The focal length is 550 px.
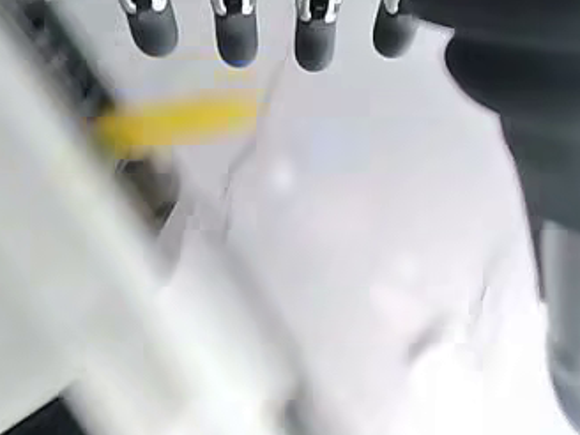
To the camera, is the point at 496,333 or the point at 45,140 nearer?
the point at 45,140

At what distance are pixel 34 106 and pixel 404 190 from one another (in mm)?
686

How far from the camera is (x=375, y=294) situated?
2.884 ft

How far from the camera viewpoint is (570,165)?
2.91 inches

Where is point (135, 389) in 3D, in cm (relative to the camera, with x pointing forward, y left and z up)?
(26.6, 7.1, -7.9)

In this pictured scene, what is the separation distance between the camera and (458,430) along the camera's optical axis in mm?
905

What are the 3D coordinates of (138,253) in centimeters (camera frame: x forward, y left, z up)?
(25.6, 6.8, -1.6)

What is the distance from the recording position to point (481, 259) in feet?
2.921

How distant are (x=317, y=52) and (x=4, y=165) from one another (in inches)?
5.80

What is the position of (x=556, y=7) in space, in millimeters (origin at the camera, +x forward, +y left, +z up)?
(61, -31, 24)

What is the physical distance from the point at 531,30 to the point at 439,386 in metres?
0.899

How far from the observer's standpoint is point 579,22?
2.39 inches

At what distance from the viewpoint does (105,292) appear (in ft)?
0.837

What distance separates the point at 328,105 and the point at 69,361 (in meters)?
0.621

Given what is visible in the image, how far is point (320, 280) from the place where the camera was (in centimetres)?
86.6

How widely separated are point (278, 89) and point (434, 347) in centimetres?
47.2

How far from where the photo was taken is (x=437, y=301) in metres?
0.891

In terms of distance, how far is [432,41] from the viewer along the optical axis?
32.93 inches

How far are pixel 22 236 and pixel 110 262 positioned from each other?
1.50 inches

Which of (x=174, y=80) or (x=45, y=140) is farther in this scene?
(x=174, y=80)

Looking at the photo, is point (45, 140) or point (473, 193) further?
point (473, 193)
